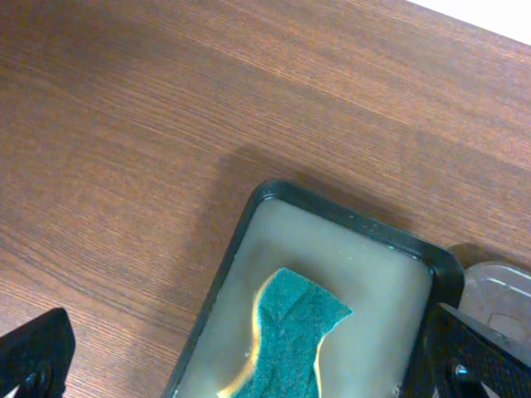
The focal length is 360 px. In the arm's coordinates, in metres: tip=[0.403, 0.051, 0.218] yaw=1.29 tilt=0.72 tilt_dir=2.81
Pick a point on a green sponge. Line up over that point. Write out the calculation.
Green sponge: pixel (299, 311)
Going straight down, the gripper lands at: (238, 305)
Offset right in the image ≈ 0.049 m
Offset up in the image ≈ -0.004 m
Image right, in the arm's axes = (cos(yaw), sin(yaw)) = (cos(1.29), sin(1.29)) = (0.277, 0.961)
Image up, in the arm's axes = (-sin(yaw), cos(yaw)) = (-0.961, 0.277)
Move = offset right × image right + offset up × image up = 0.049 × (0.277, 0.961) + (-0.004) × (-0.961, 0.277) = (0.017, 0.046) m
Goal = tip + move = (0.403, 0.051) + (0.017, 0.046) = (0.420, 0.097) m
Distance to move = √(0.017² + 0.046²) = 0.049 m
Lined up before moving (within 0.02 m)? 0.049 ≥ 0.02, so no
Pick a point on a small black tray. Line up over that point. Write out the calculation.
Small black tray: pixel (279, 189)
Going straight down, the gripper lands at: (238, 305)
Offset right in the image ≈ 0.036 m
Offset up in the image ≈ 0.102 m
Image right, in the arm's axes = (cos(yaw), sin(yaw)) = (cos(1.29), sin(1.29)) = (0.277, 0.961)
Image up, in the arm's axes = (-sin(yaw), cos(yaw)) = (-0.961, 0.277)
Move = offset right × image right + offset up × image up = 0.036 × (0.277, 0.961) + 0.102 × (-0.961, 0.277) = (-0.088, 0.063) m
Goal = tip + move = (0.403, 0.051) + (-0.088, 0.063) = (0.315, 0.114) m
Distance to move = √((-0.088)² + 0.063²) = 0.108 m
Lined up before moving (within 0.02 m)? 0.108 ≥ 0.02, so no
